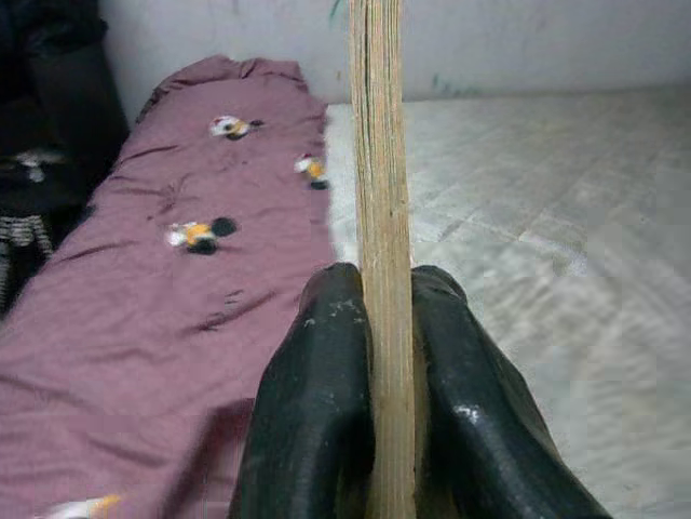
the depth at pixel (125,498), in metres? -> 0.379
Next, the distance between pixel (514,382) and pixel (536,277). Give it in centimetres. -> 66.6
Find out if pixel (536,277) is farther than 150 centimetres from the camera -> No
